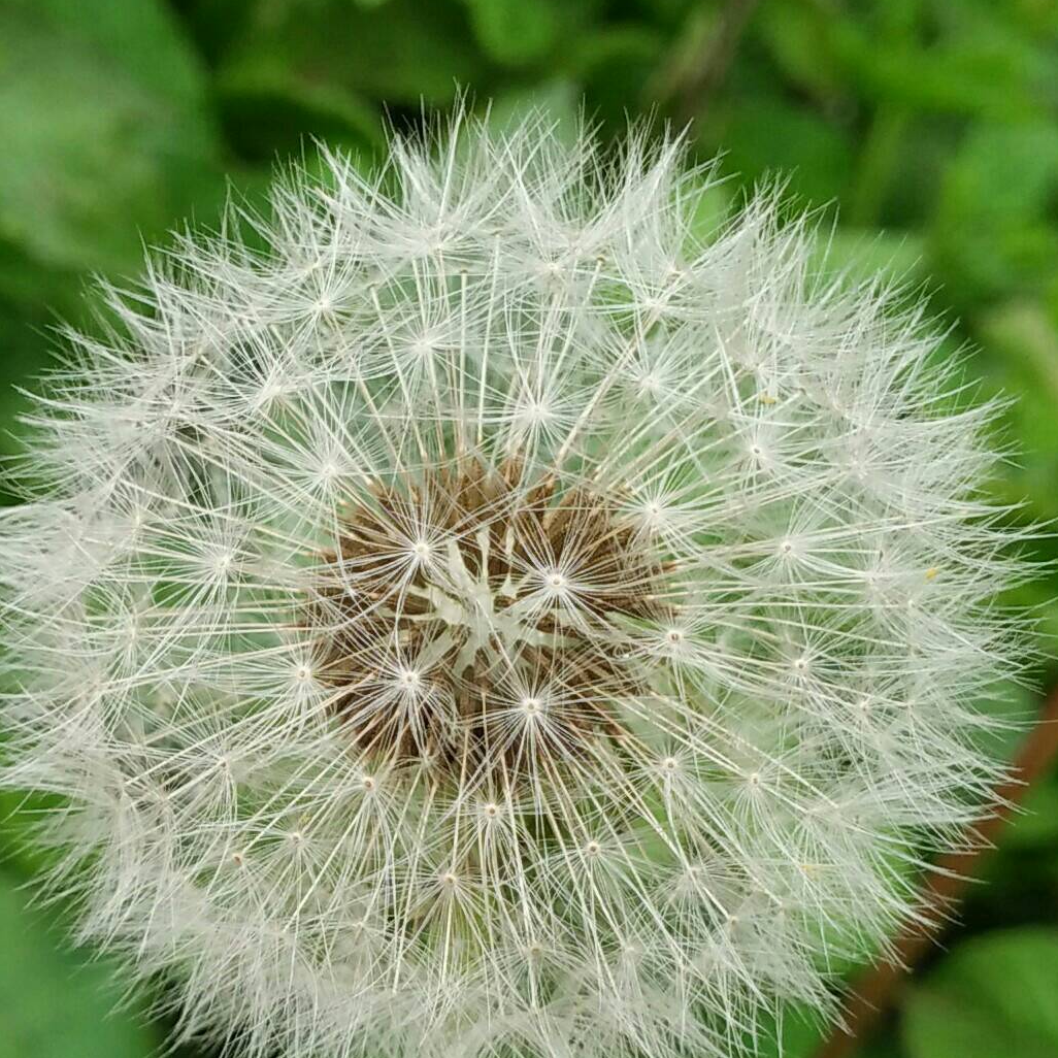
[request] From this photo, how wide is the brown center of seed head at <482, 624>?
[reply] about 1.6 centimetres
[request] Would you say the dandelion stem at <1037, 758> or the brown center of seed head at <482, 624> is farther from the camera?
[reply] the dandelion stem
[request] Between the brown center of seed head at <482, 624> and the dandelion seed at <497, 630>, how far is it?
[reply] about 0.1 centimetres
